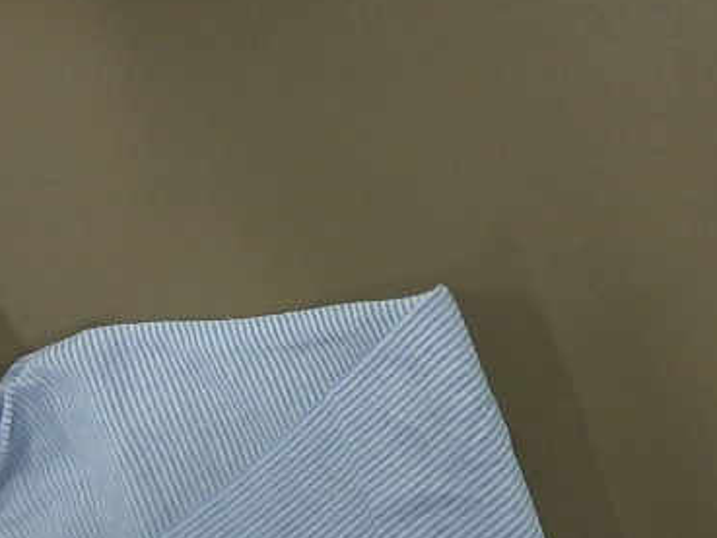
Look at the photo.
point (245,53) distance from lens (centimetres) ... 31.5
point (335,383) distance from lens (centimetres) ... 29.8
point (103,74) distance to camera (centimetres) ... 33.4
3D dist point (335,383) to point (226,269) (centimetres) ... 5.7
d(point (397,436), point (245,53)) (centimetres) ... 14.1
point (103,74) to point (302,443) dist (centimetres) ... 15.1
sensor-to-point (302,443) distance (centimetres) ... 30.2
